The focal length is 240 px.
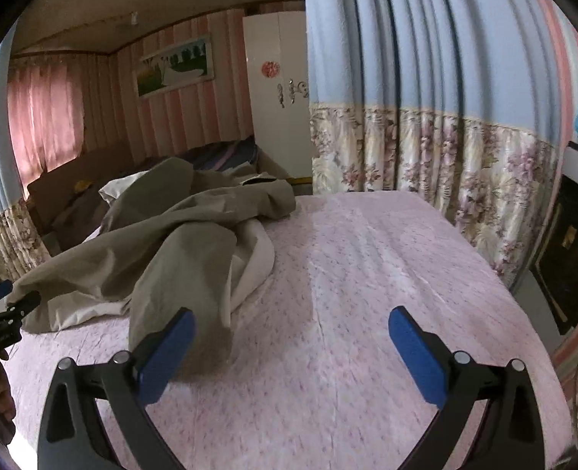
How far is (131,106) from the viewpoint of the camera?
2632mm

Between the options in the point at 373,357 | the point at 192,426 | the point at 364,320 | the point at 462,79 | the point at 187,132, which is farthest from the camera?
the point at 187,132

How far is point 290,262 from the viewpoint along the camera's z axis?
0.377 metres

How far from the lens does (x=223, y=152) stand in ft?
7.826

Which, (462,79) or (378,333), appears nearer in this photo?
(378,333)

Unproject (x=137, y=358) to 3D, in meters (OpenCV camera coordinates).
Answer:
(-0.054, 0.044, 0.063)

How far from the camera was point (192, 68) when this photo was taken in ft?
8.029

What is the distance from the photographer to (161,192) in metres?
0.383

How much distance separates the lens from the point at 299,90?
7.311 feet

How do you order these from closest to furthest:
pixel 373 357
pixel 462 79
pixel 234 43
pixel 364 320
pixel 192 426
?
pixel 192 426, pixel 373 357, pixel 364 320, pixel 462 79, pixel 234 43

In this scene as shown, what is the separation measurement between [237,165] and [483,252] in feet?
5.722

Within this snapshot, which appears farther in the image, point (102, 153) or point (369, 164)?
point (102, 153)

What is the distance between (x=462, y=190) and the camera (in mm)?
530

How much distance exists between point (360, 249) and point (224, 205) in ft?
0.768

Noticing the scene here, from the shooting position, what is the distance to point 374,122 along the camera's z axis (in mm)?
511

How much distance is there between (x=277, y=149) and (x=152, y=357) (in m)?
2.728

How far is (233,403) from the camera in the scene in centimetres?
18.7

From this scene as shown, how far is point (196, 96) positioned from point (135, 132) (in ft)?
3.874

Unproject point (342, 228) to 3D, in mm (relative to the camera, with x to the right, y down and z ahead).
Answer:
(105, -13, 456)

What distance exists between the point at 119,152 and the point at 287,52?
109.75 inches

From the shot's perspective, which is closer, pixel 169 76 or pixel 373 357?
pixel 373 357

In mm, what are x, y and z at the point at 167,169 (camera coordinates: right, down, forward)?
(-236, -128, 403)

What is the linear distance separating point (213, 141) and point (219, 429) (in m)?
3.425
